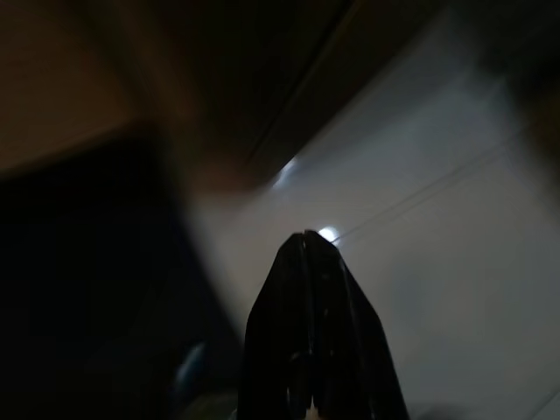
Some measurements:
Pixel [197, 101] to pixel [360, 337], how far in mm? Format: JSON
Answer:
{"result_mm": 814}
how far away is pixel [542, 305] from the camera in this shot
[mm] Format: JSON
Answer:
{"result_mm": 874}
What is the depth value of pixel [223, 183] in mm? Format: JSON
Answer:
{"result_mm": 838}
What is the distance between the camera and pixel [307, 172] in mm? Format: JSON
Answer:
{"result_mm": 824}
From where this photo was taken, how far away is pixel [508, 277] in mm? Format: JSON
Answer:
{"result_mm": 867}
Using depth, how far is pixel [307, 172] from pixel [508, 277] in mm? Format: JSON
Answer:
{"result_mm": 552}
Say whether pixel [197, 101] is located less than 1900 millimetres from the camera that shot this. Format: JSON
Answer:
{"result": true}
